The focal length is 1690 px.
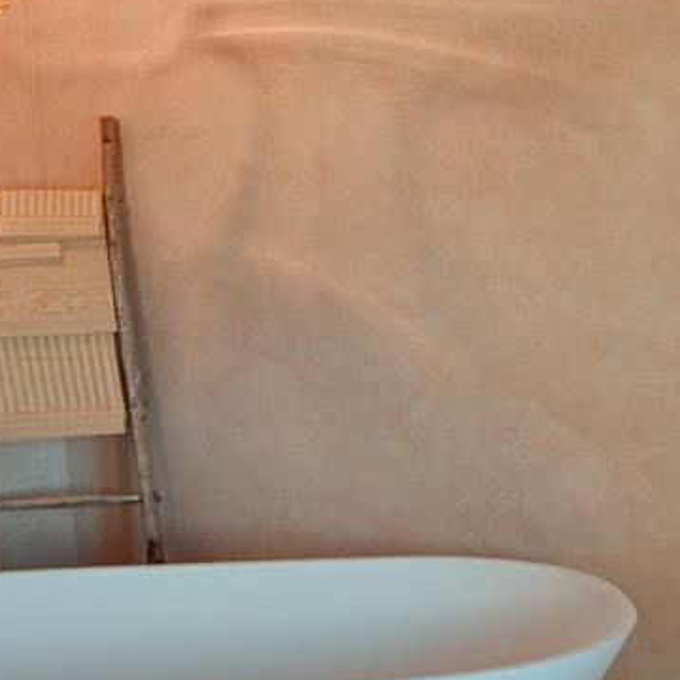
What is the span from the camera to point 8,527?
408 cm

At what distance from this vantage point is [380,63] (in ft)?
11.2

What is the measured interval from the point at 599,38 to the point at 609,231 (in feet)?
1.20

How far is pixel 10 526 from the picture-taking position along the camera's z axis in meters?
4.08

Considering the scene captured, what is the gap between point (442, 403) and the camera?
3465 mm

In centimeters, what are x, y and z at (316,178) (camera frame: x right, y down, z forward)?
(-5, -34, 354)

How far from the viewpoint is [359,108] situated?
11.3 ft

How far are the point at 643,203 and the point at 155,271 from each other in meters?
1.20

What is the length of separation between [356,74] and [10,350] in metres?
0.97

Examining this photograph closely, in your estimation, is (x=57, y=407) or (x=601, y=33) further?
(x=57, y=407)

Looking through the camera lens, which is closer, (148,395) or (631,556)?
(631,556)

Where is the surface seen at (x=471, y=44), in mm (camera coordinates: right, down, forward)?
(256, -581, 3289)

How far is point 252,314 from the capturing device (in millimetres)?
3703

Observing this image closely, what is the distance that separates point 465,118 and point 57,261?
0.97 meters

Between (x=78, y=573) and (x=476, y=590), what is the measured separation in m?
0.76

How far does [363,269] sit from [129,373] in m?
0.60

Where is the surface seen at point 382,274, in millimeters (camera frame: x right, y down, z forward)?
(88, -134, 3498)

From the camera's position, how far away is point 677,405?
317 cm

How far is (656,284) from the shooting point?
3.15 m

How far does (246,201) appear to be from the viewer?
366cm
